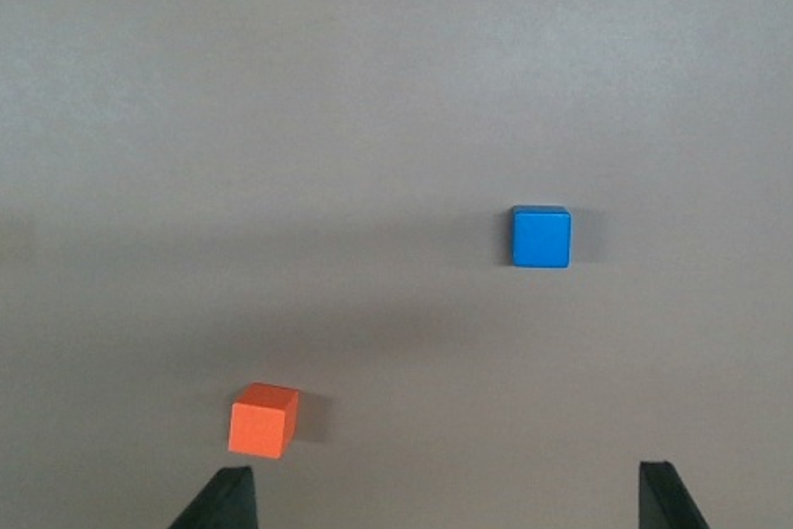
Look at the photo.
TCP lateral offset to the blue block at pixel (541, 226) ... right by 59 millimeters
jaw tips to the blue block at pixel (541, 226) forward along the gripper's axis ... 412 millimeters
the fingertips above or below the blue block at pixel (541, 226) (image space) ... below
